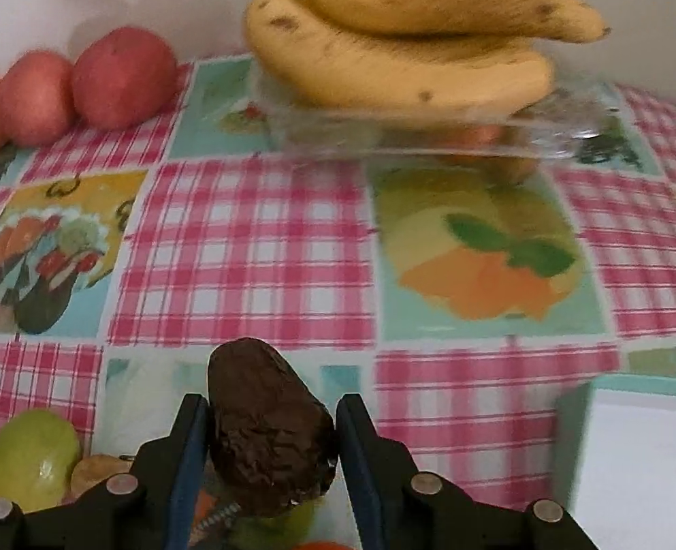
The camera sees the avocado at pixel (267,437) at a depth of 10 cm.
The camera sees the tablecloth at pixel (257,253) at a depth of 20 cm.
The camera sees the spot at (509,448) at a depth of 16 cm.
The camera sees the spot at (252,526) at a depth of 14 cm.
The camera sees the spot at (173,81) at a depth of 26 cm.
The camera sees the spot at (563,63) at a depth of 31 cm.
